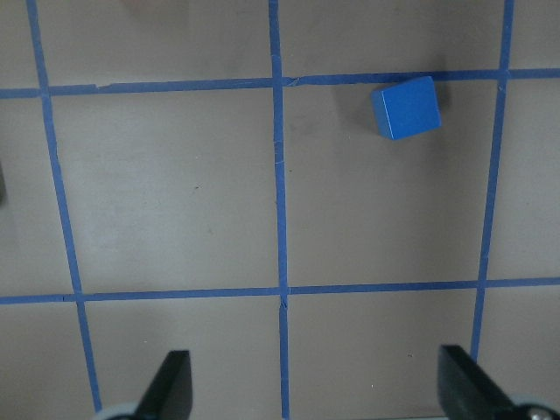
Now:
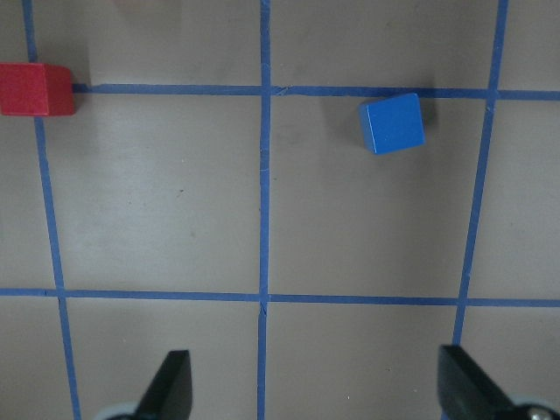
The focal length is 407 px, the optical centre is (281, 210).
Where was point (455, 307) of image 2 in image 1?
[475, 290]
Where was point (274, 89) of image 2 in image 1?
[285, 80]
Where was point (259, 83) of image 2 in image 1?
[270, 75]
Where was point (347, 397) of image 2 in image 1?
[371, 386]
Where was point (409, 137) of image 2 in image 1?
[426, 121]
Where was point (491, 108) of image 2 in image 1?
[503, 89]
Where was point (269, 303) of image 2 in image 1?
[289, 296]
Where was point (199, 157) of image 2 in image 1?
[212, 152]
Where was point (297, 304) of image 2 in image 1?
[317, 295]
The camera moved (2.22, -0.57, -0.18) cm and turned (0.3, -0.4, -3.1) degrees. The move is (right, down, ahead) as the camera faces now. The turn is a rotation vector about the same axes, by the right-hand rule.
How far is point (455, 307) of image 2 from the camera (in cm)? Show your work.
Same point in image 1: (475, 290)
Lens distortion: small
With the camera's turn undone = (475, 290) rotated by (-0.3, 0.4, 3.1) degrees = (474, 303)
Shift in x = 474 − 455 = 19 px
Pixels from centre = 474 − 281 = 193 px
Depth = (focal length × move right − pixels from centre × move ahead) ÷ shift = (407 × 2.22 − 193 × (-0.18)) ÷ 19 = (903.54 − (-34.74)) ÷ 19 = 938.28 ÷ 19 = 49.4 cm
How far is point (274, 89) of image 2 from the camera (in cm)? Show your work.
Same point in image 1: (285, 80)
Lens distortion: small
With the camera's turn undone = (285, 80) rotated by (-0.3, 0.4, 3.1) degrees = (295, 83)
Shift in x = 295 − 274 = 21 px
Pixels from centre = 295 − 281 = 14 px
Depth = (focal length × move right − pixels from centre × move ahead) ÷ shift = (407 × 2.22 − 14 × (-0.18)) ÷ 21 = (903.54 − (-2.52)) ÷ 21 = 906.06 ÷ 21 = 43.1 cm
